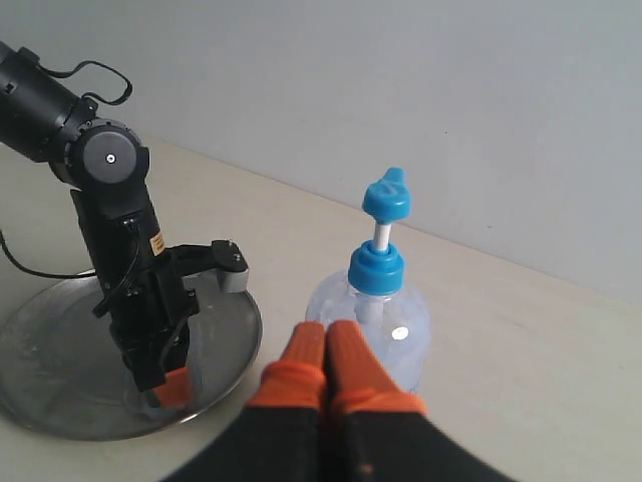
How far away from the viewer does the spot at pixel (x=25, y=409) sit?
approx. 45.1 centimetres

How far is the spot at pixel (x=553, y=349) from me, looking through this camera?
approx. 57.9 centimetres

Find out if the spot at pixel (x=389, y=352) is farther than 24 centimetres from the camera
Write 1 for yes and 0 for no.
1

Say the depth of the spot at pixel (x=154, y=176).
approx. 88.4 centimetres

Would you say the spot at pixel (x=581, y=71) lies more than 30 centimetres from where the camera is? Write 1 for yes and 0 for no.
1

